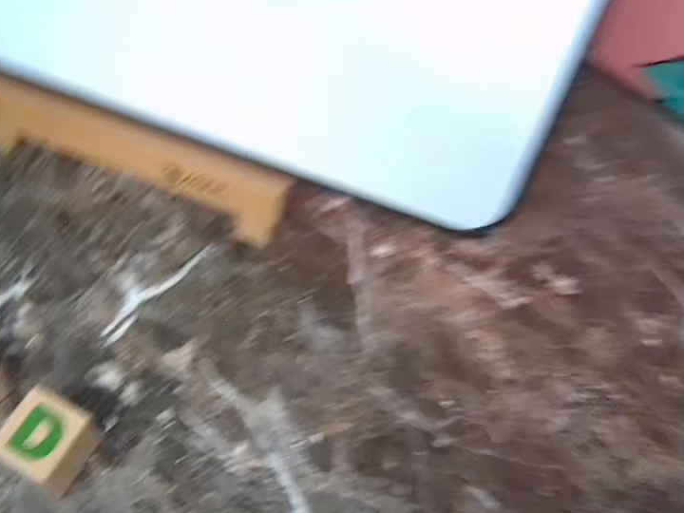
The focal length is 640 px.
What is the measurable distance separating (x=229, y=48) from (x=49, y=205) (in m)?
0.141

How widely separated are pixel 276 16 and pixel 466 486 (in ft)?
0.743

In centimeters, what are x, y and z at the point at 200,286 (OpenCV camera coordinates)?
(-7.6, 1.5, 34.7)

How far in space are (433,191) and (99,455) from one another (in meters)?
0.197

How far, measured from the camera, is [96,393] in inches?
12.31

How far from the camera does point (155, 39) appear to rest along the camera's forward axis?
30.6cm

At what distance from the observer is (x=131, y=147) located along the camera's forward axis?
1.039 feet

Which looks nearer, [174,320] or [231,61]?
[231,61]

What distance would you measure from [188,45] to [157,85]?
28 mm

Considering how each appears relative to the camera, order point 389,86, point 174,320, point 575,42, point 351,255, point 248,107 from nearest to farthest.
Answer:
point 575,42, point 389,86, point 248,107, point 174,320, point 351,255

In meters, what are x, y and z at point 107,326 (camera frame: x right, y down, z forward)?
(-0.120, 0.034, 0.330)

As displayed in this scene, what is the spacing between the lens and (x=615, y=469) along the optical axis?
12.92 inches

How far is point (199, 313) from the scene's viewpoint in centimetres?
34.0

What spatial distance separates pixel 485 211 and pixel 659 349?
0.471 ft

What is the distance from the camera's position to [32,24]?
317mm

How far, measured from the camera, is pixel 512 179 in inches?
11.85

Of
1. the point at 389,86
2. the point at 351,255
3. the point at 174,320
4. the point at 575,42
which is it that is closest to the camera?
the point at 575,42

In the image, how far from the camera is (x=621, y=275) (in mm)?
388

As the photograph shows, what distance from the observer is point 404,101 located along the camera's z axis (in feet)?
0.961

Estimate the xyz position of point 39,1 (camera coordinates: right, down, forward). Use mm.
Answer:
(-145, -114, 310)

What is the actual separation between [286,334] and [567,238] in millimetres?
185

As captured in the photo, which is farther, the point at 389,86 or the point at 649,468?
the point at 649,468
